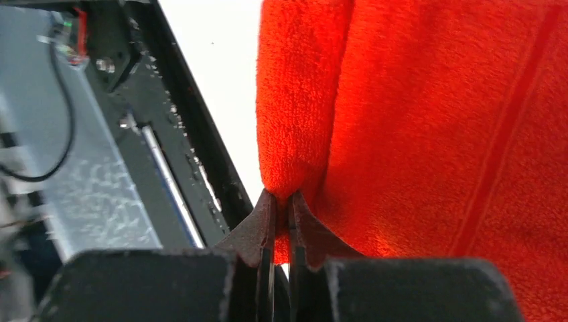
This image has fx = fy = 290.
the point at [67, 238] depth beyond the point at [50, 51] = 17.6 centimeters
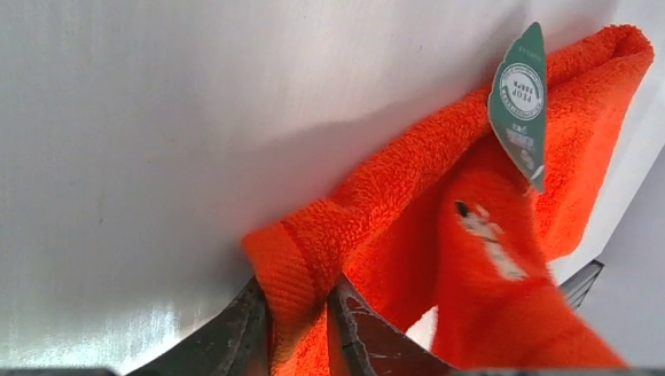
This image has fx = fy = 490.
the point at [507, 136] depth beyond the point at [289, 31] = 6.2 centimeters
